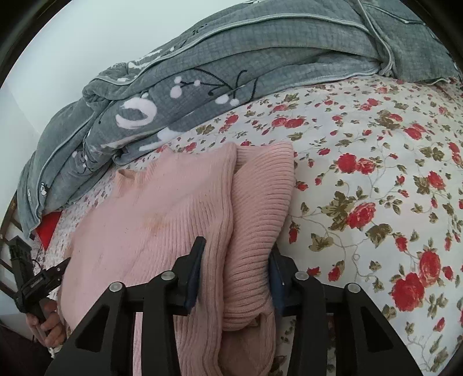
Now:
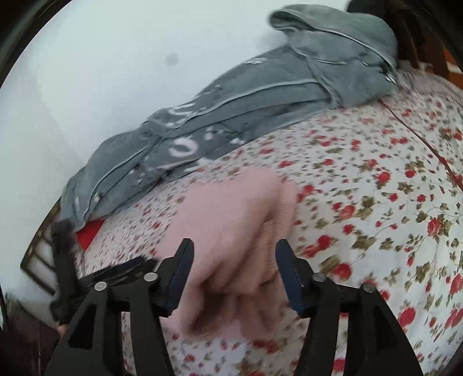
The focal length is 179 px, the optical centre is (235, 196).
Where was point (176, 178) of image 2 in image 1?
[128, 162]
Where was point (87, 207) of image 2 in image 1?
[37, 202]
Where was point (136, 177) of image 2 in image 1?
[79, 161]
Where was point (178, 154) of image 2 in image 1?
[129, 124]
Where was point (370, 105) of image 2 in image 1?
[430, 87]
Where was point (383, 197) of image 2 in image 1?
out of view
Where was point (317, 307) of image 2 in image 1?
on the gripper
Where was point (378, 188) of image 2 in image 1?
out of view
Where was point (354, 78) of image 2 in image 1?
[418, 46]
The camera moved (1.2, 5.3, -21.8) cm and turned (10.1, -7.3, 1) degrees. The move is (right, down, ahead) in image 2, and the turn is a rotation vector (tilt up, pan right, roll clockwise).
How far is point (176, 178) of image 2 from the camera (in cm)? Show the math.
Match in image 1: (128, 162)
Lens distortion: too large to triangulate
Estimated depth ~ 60.4 cm
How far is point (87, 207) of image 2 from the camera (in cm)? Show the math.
Match in image 1: (37, 202)
Lens distortion: too large to triangulate
Estimated depth ~ 67.2 cm
